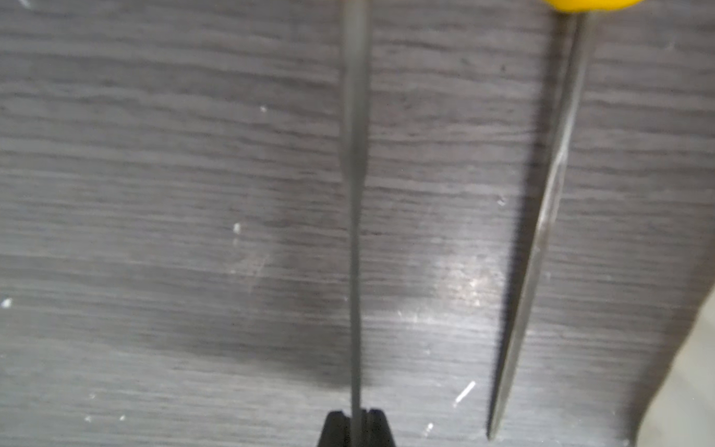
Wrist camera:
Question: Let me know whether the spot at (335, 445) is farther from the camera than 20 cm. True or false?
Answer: false

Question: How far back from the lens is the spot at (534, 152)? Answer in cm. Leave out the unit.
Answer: 7.9

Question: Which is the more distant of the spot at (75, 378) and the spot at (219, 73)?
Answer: spot at (75, 378)

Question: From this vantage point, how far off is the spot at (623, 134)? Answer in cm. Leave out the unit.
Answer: 7.8

